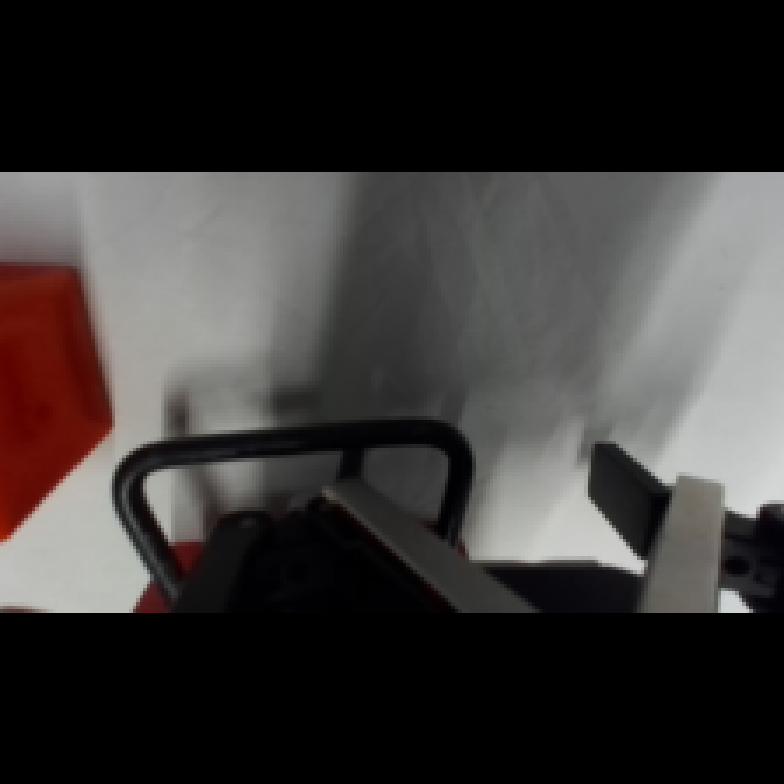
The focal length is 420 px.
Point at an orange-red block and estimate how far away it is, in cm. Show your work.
Position in the image: (54, 411)
Edges: (55, 488), (56, 267)
Size in pixels = sqrt((56 - 55)**2 + (488 - 267)**2) = 221 px
Actual size ~ 6.2 cm
Distance from the camera = focal length * actual size / size in pixels = 420 * 6.2 / 221 = 11.8 cm
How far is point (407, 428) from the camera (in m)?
0.12
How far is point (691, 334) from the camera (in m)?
0.15
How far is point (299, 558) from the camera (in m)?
0.10
